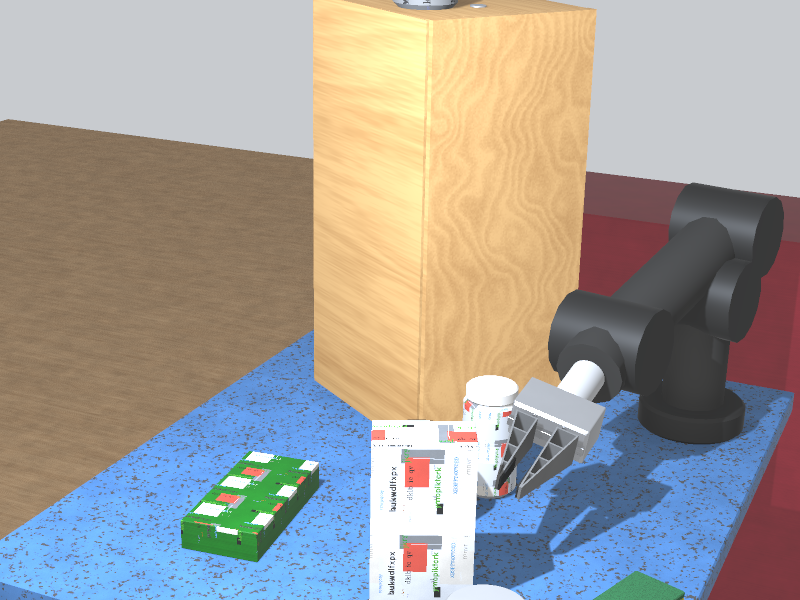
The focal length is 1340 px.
distance the box seen at column 250, row 506 and the spot at pixel column 316, row 47

0.60 meters

What's the camera depth reading for the jar seen at column 491, row 428?

1.51 meters

The spot at pixel column 316, row 313 or the box seen at column 250, row 506: which one is farther away from the camera?

the spot at pixel column 316, row 313

Depth of the spot at pixel column 316, row 47 from the viewer?

1.70 meters

How far is the spot at pixel column 269, row 512 from where the picture was taken?

1.43 meters

